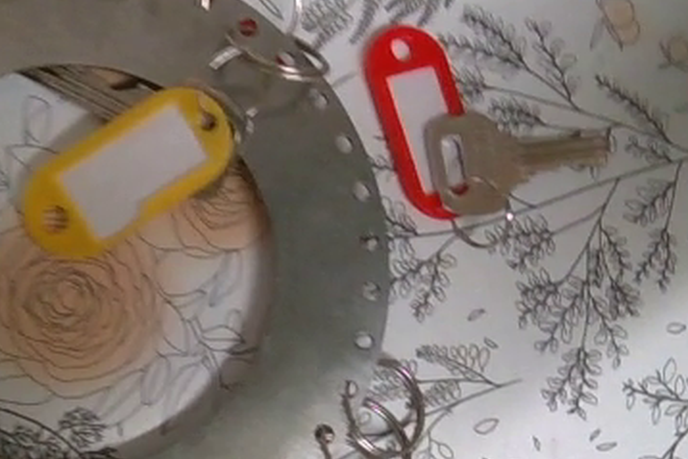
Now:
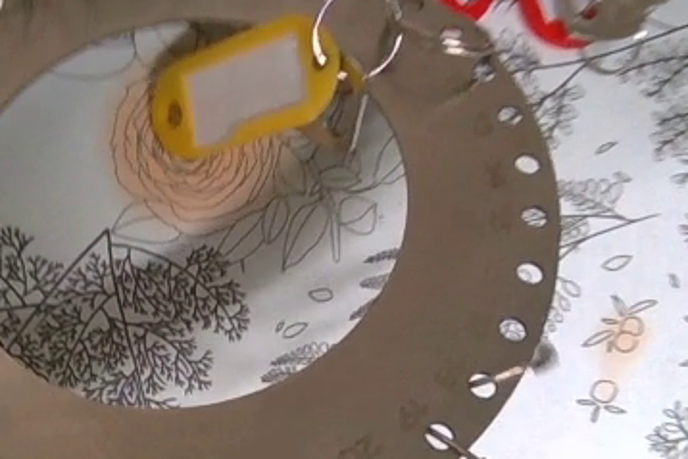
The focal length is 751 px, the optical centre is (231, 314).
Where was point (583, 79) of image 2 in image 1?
[454, 249]
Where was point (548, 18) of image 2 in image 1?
[425, 190]
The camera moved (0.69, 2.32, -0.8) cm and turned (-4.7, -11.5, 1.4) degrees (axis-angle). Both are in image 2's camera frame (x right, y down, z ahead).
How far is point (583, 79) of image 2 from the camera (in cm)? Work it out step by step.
Same point in image 1: (454, 249)
Lens distortion: small
With the camera's turn undone = (454, 249) rotated by (4.7, 11.5, -1.4) degrees = (632, 170)
Parallax in y = 170 - 79 = 91 px
Pixels from centre = 170 - 314 = -144 px
Depth = (focal length * move down - pixels from centre * move ahead) / parallax = (751 * 2.32 - (-144) * (-0.8)) / 91 = (1742.32 - 115.2) / 91 = 1627.12 / 91 = 17.9 cm
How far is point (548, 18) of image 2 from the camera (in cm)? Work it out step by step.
Same point in image 1: (425, 190)
Lens distortion: small
With the camera's turn undone = (425, 190) rotated by (4.7, 11.5, -1.4) degrees = (598, 106)
Parallax in y = 106 - 18 = 88 px
Pixels from centre = 106 - 314 = -208 px
Depth = (focal length * move down - pixels from centre * move ahead) / parallax = (751 * 2.32 - (-208) * (-0.8)) / 88 = (1742.32 - 166.4) / 88 = 1575.92 / 88 = 17.9 cm
